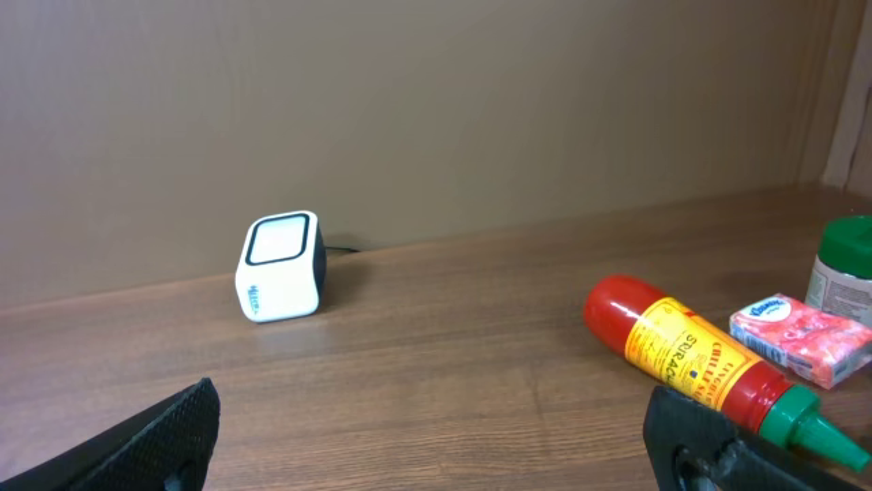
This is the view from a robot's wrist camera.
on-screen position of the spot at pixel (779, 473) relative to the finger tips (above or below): Below.
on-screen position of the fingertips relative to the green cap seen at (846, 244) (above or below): Below.
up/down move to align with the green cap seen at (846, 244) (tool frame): 6 centimeters down.
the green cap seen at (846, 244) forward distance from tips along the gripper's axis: 22 centimeters.
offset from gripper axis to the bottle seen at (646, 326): 16 centimeters to the right, 12 centimeters down.
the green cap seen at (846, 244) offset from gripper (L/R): 30 centimeters to the right.
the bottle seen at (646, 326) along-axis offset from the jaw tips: 20 centimeters.
